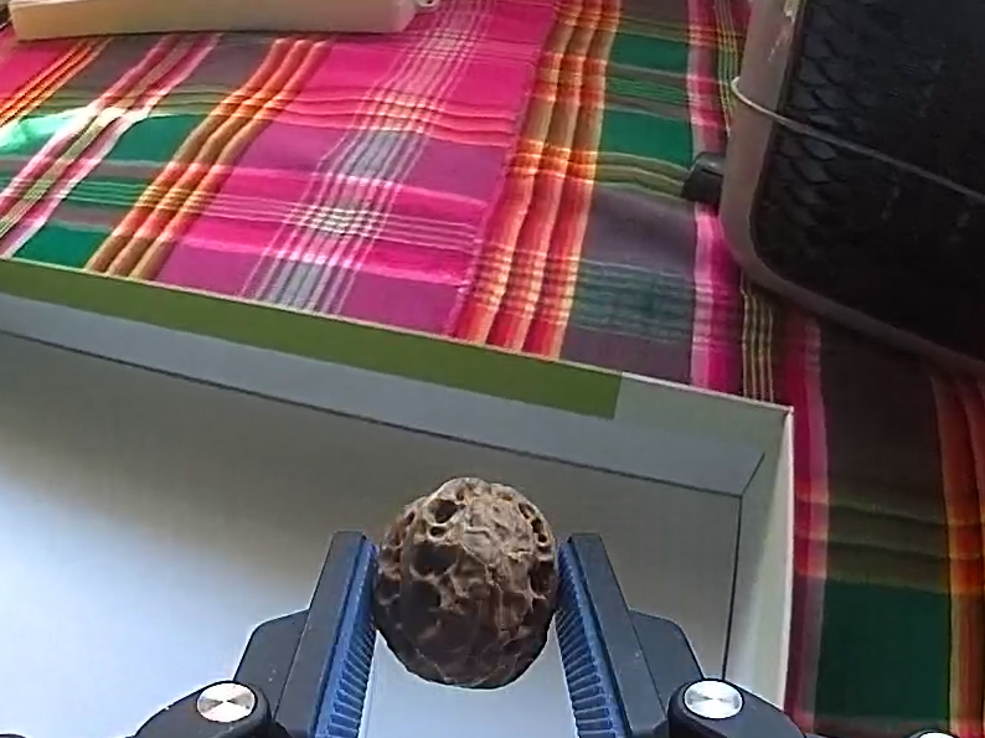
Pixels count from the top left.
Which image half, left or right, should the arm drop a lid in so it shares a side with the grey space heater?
right
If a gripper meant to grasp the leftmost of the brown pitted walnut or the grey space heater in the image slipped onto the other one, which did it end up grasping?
the grey space heater
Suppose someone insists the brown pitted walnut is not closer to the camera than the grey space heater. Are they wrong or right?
wrong
